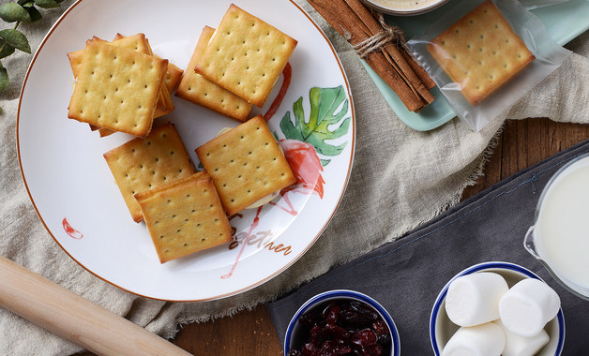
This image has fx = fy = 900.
[request] what length is the twine tied around cinnamon sticks at [381, 38]
Answer in m.
[reply] 0.031 m
[request] Does the white marshmallow at [475, 298] measure wider than 0.01 m across?
[reply] yes
[request] In this picture, how far from the camera is the white marshmallow at [475, 298]? Answer in m.
[reply] 0.517 m
